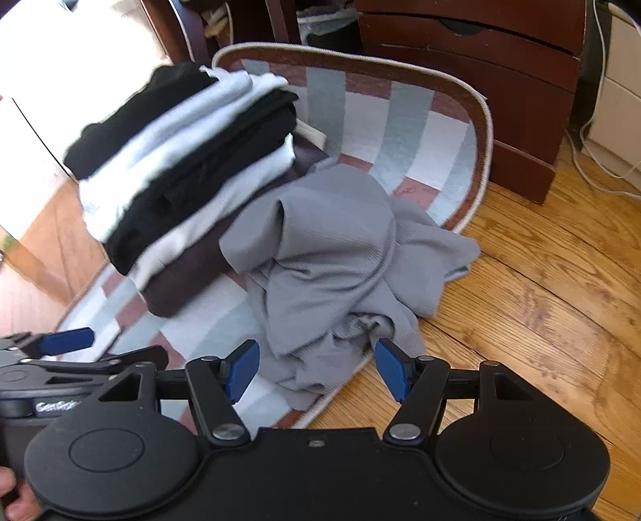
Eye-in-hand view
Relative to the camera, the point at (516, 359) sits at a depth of 29.6 cm.
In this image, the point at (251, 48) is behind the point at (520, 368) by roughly 7.2 cm.
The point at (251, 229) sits 31.9 cm from the camera.
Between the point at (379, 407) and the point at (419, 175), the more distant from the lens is the point at (419, 175).
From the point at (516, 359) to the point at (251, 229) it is 35.4 cm.
